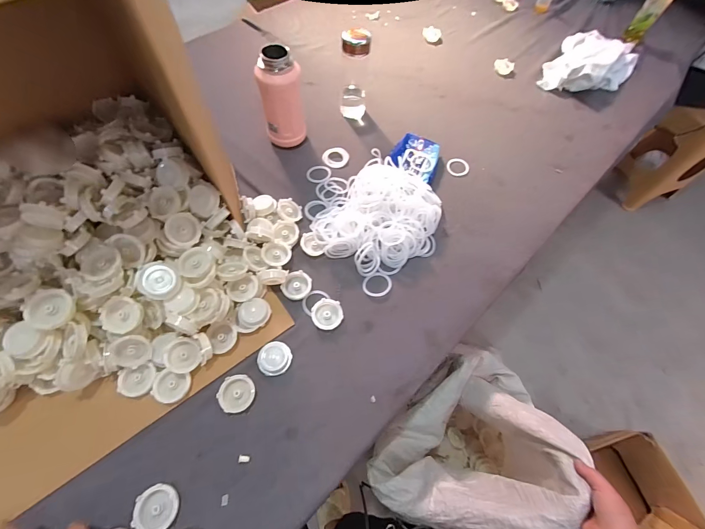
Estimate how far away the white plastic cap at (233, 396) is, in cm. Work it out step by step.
Opposite edges: (216, 394), (255, 394)
Physical size ≈ 6.8 cm
Size in pixels = 255 - 216 = 39 px
Focal length ≈ 320 px
Distance from the camera = focal length * physical size / size in pixels = 320 * 6.8 / 39 = 55.8 cm
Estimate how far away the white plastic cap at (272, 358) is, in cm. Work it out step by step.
Opposite edges: (256, 358), (292, 358)
Physical size ≈ 6.4 cm
Size in pixels = 292 - 256 = 36 px
Distance from the camera = focal length * physical size / size in pixels = 320 * 6.4 / 36 = 56.9 cm
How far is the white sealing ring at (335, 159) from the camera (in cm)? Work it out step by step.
Opposite edges: (321, 158), (349, 158)
Physical size ≈ 7.3 cm
Size in pixels = 349 - 321 = 28 px
Distance from the camera = focal length * physical size / size in pixels = 320 * 7.3 / 28 = 83.4 cm
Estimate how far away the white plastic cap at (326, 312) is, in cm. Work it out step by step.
Opposite edges: (309, 314), (343, 314)
Physical size ≈ 6.7 cm
Size in pixels = 343 - 309 = 34 px
Distance from the camera = focal length * physical size / size in pixels = 320 * 6.7 / 34 = 63.1 cm
